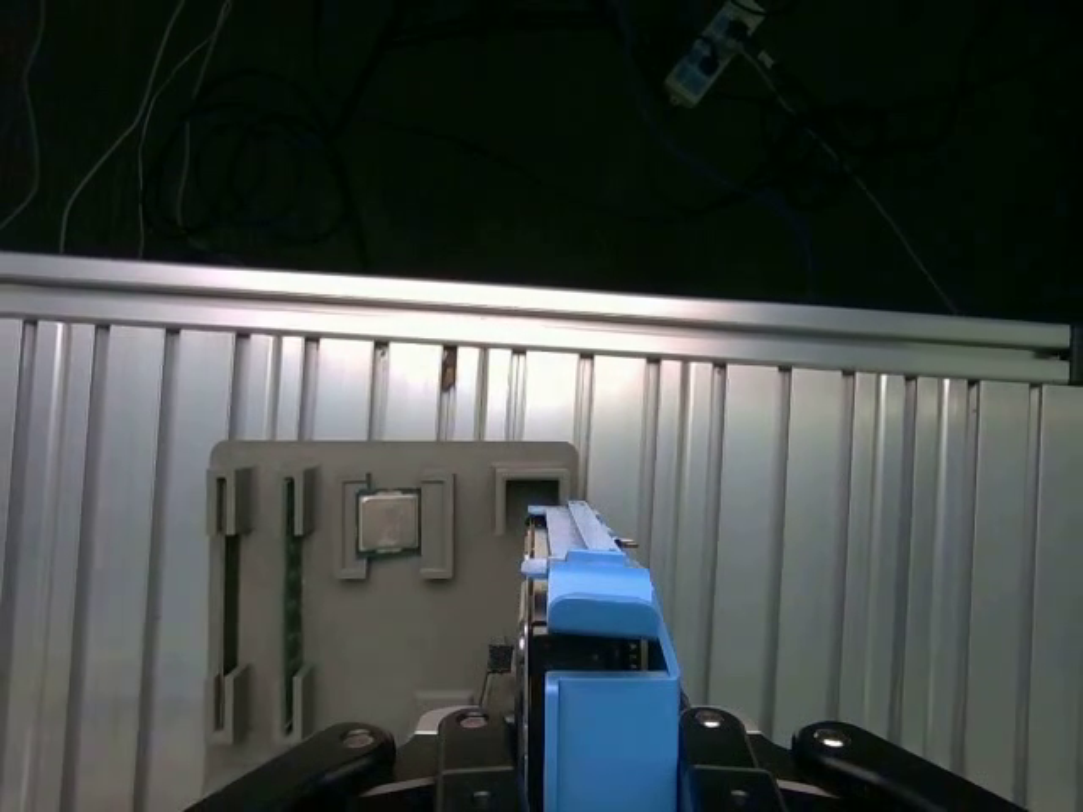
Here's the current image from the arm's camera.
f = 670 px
If I want a cropped picture showing the processor chip at column 388, row 521 without the disk, should I cut from the right or left side?

right

Sorting the processor chip at column 388, row 521 and the disk by pixel x in ascending order, which comes first, the processor chip at column 388, row 521 or the disk?

the processor chip

Between saying the grey fixture tray at column 269, row 491 is on the photo's right and saying it is on the photo's left, which is the mistake, the second or the first?

the first

Is it false that the processor chip at column 388, row 521 is closer to the camera than the disk?

yes

